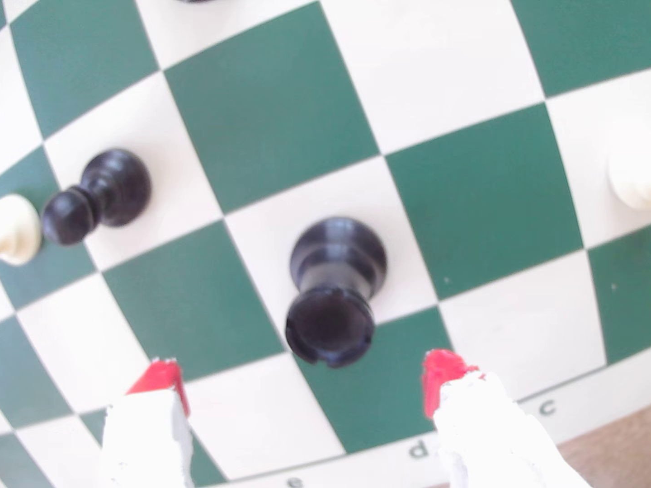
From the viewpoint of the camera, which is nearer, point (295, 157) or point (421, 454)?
point (295, 157)

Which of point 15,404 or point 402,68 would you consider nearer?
point 402,68

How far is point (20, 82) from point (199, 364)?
0.09m

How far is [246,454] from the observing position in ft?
0.47

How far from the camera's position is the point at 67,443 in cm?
15.1

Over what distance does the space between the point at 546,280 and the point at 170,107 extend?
94 mm

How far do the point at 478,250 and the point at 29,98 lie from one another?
11.6cm

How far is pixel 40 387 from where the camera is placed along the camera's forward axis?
0.472ft

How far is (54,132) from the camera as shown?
0.12 meters

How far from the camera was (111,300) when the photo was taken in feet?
0.43

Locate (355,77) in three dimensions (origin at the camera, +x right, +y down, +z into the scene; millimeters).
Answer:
(6, -34, 109)

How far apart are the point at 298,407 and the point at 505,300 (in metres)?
0.06

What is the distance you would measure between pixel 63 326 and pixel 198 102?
0.238 ft

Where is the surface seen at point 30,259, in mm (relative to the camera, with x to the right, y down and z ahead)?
(-80, 4, 129)

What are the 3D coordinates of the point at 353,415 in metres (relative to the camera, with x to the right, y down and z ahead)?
(0.007, 0.044, 0.137)

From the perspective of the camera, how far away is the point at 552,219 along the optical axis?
0.12 meters

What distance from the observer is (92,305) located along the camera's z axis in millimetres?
132

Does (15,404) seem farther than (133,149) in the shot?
Yes

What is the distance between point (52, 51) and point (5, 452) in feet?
0.48

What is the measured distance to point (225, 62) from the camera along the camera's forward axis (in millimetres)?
110

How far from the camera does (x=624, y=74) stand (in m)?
0.10
